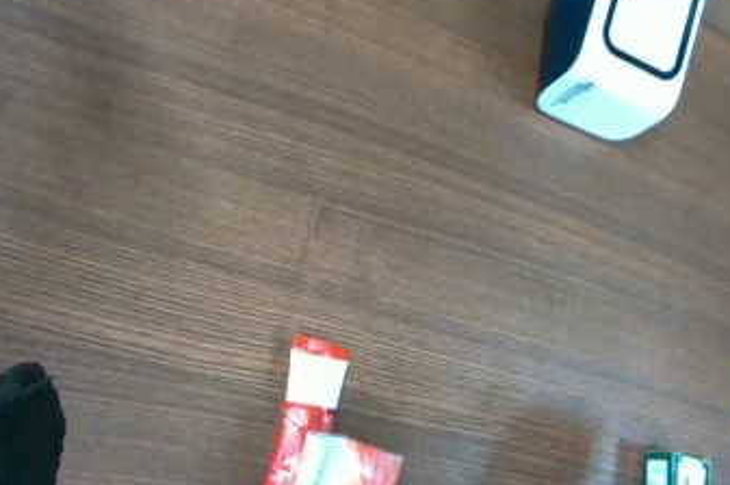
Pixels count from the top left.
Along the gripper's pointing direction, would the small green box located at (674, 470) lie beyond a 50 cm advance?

no

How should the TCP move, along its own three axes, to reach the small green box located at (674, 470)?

16.9 cm right, then 31.2 cm down, then 24.4 cm forward

